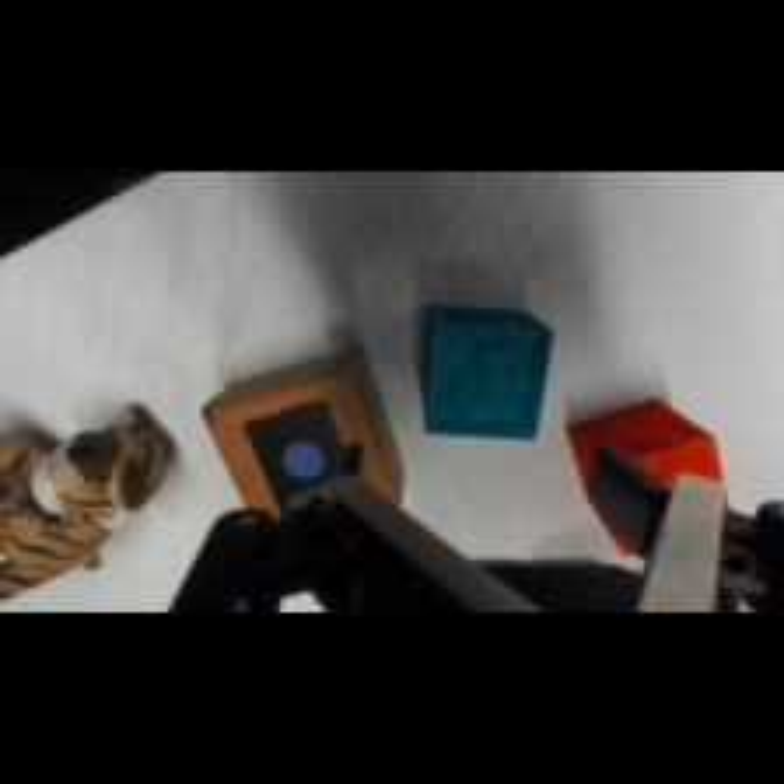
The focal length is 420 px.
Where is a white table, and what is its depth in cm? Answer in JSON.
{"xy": [211, 281], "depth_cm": 23.6}
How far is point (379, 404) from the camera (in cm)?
24.4
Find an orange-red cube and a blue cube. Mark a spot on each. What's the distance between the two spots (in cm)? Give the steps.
Orange-red cube: pixel (649, 453), depth: about 20.9 cm
Blue cube: pixel (484, 369), depth: about 19.4 cm
Difference in the image plane: about 9.4 cm
Depth difference = 20.9 - 19.4 = 1.5 cm
Straight-line distance = sqrt(difference in the image plane^2 + depth difference^2) = sqrt(9.4^2 + 1.5^2) = 9.5 cm
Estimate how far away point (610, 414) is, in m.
0.249
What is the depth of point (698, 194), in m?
0.211
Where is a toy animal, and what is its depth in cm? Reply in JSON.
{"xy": [75, 491], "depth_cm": 22.3}
